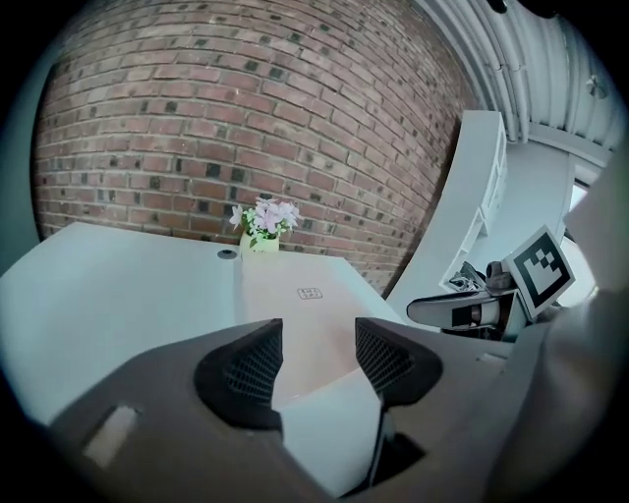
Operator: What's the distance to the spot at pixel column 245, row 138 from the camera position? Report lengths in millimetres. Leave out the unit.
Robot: 352
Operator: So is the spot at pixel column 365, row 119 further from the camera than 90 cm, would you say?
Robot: no
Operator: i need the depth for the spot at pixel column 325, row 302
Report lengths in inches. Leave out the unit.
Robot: 10.9
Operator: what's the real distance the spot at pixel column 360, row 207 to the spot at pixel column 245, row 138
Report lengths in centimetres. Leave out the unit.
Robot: 50.5
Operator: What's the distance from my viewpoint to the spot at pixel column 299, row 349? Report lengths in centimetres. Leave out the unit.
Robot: 17.5
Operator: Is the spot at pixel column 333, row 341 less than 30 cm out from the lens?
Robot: yes
